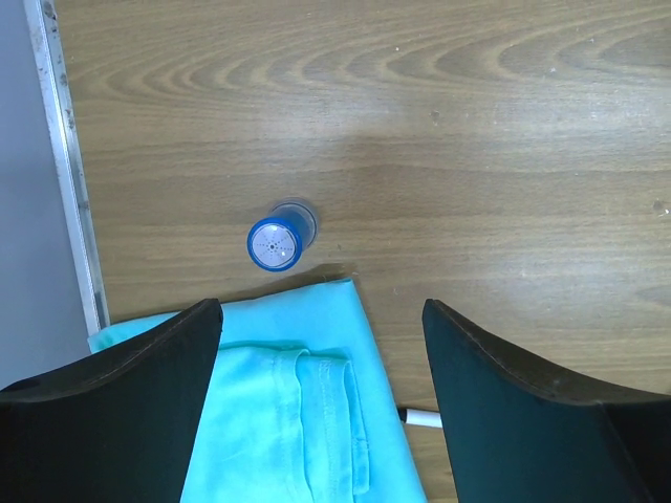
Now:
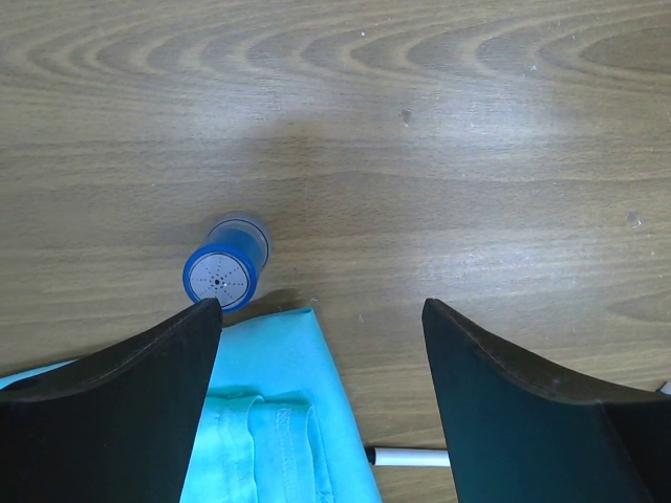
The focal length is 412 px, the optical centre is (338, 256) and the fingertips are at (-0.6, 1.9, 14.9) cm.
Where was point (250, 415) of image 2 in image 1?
[297, 364]
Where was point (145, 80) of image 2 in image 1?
[224, 94]
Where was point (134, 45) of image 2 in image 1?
[218, 68]
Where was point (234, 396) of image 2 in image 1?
[285, 348]
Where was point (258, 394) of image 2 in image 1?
[305, 348]
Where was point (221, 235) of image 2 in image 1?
[277, 212]
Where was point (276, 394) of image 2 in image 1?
[320, 349]
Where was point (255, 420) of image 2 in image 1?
[301, 369]
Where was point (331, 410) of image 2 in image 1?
[366, 367]
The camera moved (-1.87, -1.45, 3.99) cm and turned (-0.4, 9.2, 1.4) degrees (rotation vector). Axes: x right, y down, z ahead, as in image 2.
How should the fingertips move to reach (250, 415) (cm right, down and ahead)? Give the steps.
In image 1: (297, 364)
Lens distortion: small
Corrected for the turn = (297, 364) rotated by (0.4, -9.2, -1.4) degrees = (231, 366)
Disparity in y = 366 - 415 = -49 px
Pixels from centre = 366 - 256 = 110 px
Depth = (focal length · move down - pixels from centre · move ahead) / disparity = (412 · (-1.45) - 110 · 3.99) / (-49) = (-597.4 - 438.9) / (-49) = -1036.3 / (-49) = 21.1 cm
Right of the camera = (x - centre x) · depth / focal length = (250 - 338) · 21.1 / 412 = -4.5 cm
Down from the camera = (y - centre y) · depth / focal length = (415 - 256) · 21.1 / 412 = 8.1 cm
Offset = (right, down, depth) - fingertips = (-4.5, 8.1, 21.1) - (-0.6, 1.9, 14.9) = (-3.9, 6.2, 6.2) cm
Would the fingertips close on that exact spot? no
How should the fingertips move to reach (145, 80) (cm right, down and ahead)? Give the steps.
In image 1: (224, 94)
Lens distortion: small
Corrected for the turn = (224, 94) rotated by (0.4, -9.2, -1.4) degrees = (144, 84)
Disparity in y = 84 - 80 = 4 px, too small to triangulate
Depth by eye ≈ 18.9 cm
Right of the camera ≈ -9.0 cm
Down from the camera ≈ -8.2 cm
Offset = (right, down, depth) - fingertips = (-9.0, -8.2, 18.9) - (-0.6, 1.9, 14.9) = (-8.4, -10.1, 4.0) cm
Would the fingertips close on that exact spot? no
